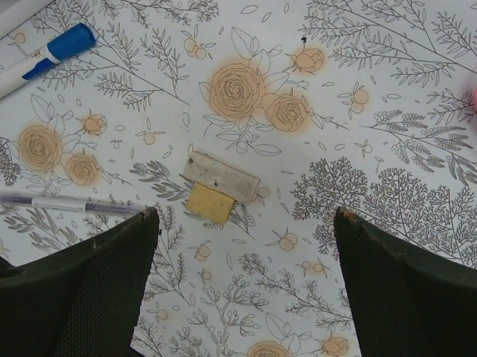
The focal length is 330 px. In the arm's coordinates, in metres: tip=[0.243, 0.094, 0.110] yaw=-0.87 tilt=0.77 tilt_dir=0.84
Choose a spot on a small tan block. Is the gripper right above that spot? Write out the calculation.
Small tan block: pixel (208, 202)
Going straight down, the gripper lands at: (265, 183)
Error right in the image ≈ -0.041 m
Error up in the image ≈ -0.013 m
Image right, in the arm's axes = (cos(yaw), sin(yaw)) = (cos(-0.87), sin(-0.87)) = (0.645, -0.764)
Image up, in the arm's axes = (-sin(yaw), cos(yaw)) = (0.764, 0.645)
Move = error right × image right + error up × image up = -0.041 × (0.645, -0.764) + (-0.013) × (0.764, 0.645) = (-0.036, 0.023) m
Target = tip + move = (0.243, 0.094) + (-0.036, 0.023) = (0.207, 0.117) m
Distance to move = √((-0.036)² + 0.023²) = 0.043 m
Lined up (within 0.02 m)? 0.043 ≥ 0.02, so no
